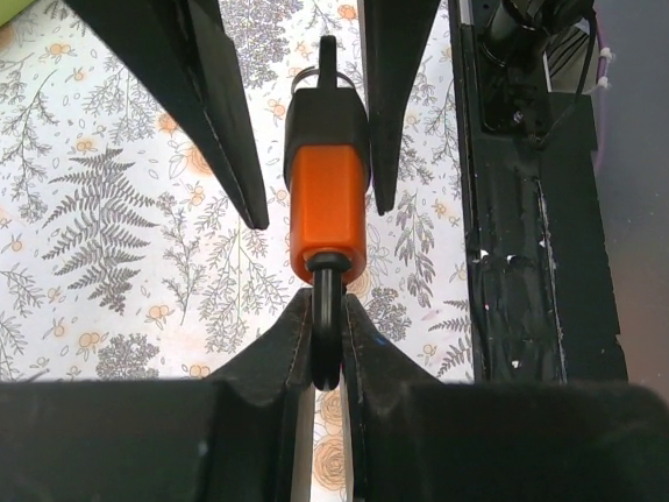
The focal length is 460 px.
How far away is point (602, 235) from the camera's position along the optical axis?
42.0 centimetres

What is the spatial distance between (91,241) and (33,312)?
0.244 feet

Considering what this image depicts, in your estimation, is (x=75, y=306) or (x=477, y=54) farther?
(x=477, y=54)

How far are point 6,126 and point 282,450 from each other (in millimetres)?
495

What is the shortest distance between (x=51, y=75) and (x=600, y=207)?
549mm

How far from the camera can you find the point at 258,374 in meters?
0.081

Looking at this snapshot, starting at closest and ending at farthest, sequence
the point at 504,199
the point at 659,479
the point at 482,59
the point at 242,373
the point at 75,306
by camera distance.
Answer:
the point at 659,479 → the point at 242,373 → the point at 75,306 → the point at 504,199 → the point at 482,59

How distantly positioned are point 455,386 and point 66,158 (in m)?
0.474

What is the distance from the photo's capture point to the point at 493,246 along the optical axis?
416 millimetres

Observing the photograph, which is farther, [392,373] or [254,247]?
[254,247]

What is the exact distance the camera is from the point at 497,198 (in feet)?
1.406

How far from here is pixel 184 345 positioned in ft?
1.239

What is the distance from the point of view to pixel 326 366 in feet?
0.348

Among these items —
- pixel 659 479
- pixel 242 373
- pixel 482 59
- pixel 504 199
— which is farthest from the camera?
pixel 482 59

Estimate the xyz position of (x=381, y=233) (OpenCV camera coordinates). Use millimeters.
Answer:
(42, -16, 412)

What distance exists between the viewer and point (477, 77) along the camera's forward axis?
1.506ft

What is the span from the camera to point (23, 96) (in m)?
0.436

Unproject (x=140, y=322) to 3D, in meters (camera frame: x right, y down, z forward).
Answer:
(-0.163, 0.060, 0.381)

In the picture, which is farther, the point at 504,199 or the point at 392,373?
the point at 504,199

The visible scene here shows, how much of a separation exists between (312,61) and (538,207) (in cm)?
26.4

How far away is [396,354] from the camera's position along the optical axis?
9.3cm

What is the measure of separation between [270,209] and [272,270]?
0.189ft

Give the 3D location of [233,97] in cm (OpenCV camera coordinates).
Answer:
(-3.0, -4.5, 13.4)
